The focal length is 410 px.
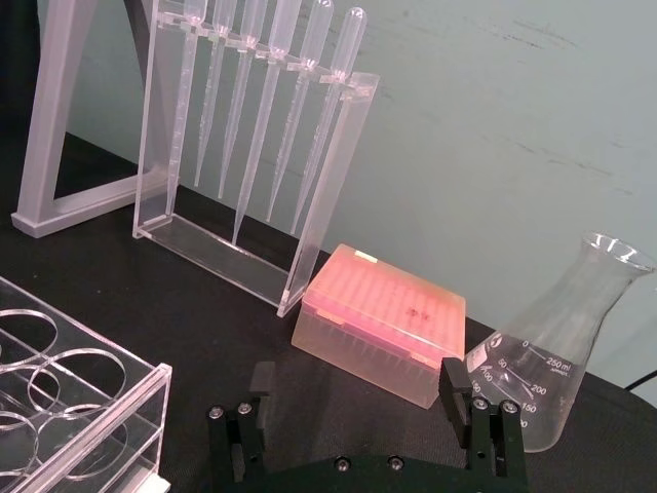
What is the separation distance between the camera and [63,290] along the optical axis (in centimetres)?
29.0

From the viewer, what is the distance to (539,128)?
0.583 meters

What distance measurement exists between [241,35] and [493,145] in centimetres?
46.0

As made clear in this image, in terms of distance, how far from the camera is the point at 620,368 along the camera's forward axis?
27.32 inches

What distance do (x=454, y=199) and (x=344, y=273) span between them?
419mm

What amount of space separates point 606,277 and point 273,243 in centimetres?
29.2

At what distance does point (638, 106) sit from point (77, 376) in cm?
68.8

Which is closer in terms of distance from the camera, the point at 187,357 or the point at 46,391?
the point at 46,391

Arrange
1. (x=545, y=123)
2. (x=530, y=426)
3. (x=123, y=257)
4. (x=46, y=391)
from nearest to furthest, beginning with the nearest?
(x=46, y=391) → (x=530, y=426) → (x=123, y=257) → (x=545, y=123)

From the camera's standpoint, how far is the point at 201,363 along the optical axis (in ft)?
0.893

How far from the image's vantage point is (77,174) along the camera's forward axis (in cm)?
42.4

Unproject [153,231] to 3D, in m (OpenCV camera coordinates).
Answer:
(-0.159, -0.015, 0.368)

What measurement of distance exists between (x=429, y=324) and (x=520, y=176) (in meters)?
0.433

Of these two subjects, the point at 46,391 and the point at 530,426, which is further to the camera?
the point at 530,426

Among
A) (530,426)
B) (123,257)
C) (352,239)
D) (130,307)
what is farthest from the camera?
(352,239)

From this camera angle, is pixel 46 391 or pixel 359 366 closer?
pixel 46 391

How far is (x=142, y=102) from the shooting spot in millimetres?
774

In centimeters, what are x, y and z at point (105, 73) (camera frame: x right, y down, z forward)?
(-43.2, -33.8, 77.7)

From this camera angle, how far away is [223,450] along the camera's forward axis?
4.76 inches

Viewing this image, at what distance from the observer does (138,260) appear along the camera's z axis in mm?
341

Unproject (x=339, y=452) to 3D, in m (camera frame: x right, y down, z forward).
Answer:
(0.007, 0.124, 0.244)

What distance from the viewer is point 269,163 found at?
739 millimetres

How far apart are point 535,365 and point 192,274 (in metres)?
0.270
